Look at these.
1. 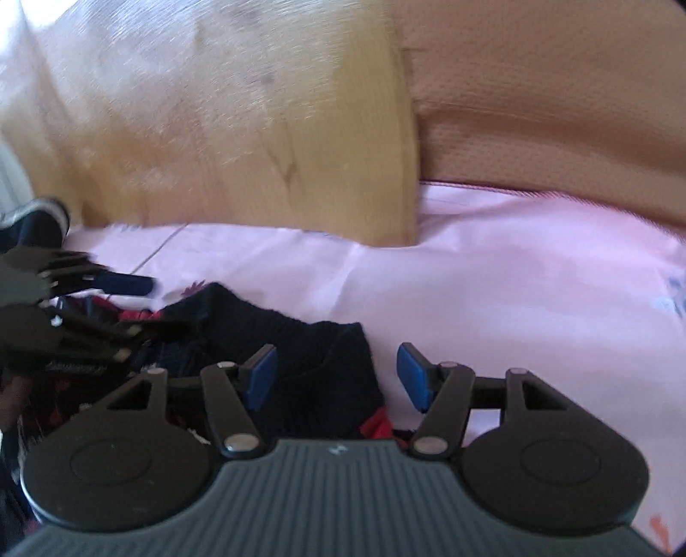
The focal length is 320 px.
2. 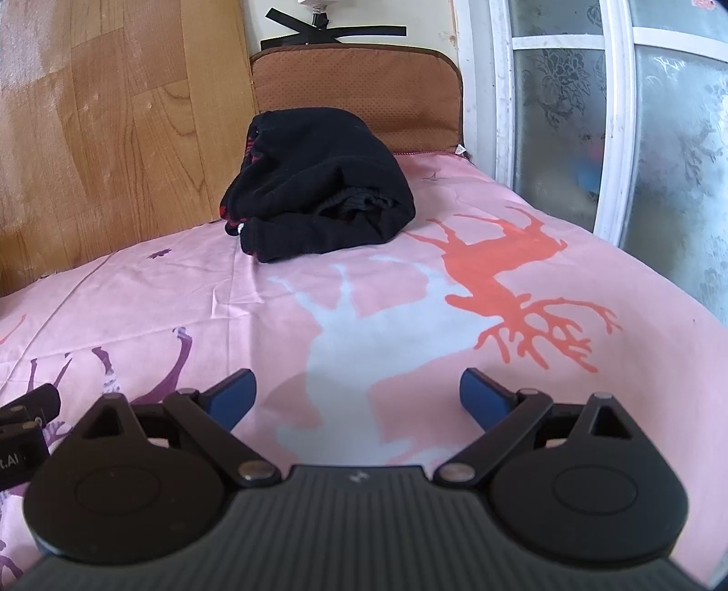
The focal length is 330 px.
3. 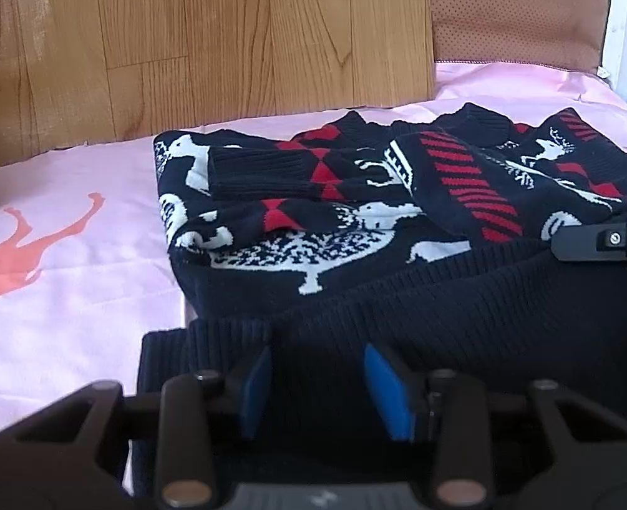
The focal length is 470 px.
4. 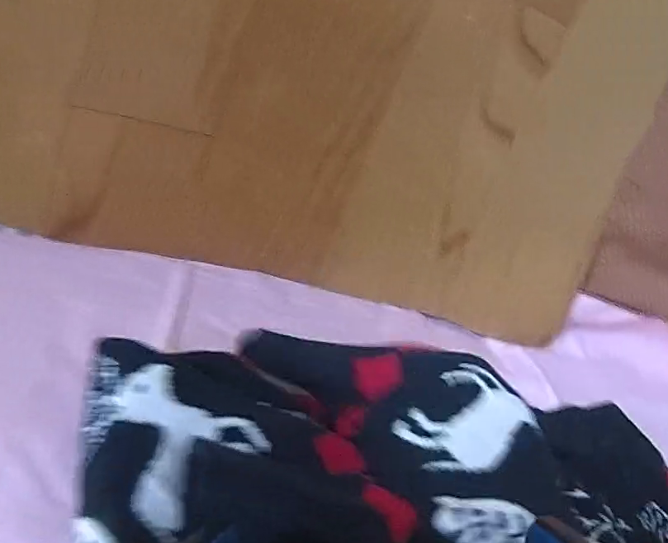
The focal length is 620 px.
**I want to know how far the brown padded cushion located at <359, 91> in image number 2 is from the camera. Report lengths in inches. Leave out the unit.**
17.0

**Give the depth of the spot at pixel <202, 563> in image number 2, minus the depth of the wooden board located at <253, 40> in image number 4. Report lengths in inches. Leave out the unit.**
-11.1

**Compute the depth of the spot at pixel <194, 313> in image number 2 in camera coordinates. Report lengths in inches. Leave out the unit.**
8.8

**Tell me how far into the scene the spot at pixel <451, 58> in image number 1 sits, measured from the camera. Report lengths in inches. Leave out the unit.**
5.7

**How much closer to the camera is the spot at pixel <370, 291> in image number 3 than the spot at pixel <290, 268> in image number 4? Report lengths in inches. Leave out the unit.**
8.4

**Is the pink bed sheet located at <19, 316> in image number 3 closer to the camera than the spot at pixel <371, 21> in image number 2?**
Yes.

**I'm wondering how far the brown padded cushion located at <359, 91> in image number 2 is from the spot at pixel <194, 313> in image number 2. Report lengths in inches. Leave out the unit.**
15.3

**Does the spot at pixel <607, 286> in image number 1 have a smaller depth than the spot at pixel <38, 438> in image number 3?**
No.

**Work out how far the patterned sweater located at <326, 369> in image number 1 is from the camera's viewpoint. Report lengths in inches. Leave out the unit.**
5.6

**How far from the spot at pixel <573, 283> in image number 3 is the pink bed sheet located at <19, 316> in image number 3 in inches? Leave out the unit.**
9.7

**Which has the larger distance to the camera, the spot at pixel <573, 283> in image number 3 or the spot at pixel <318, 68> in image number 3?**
spot at pixel <318, 68> in image number 3

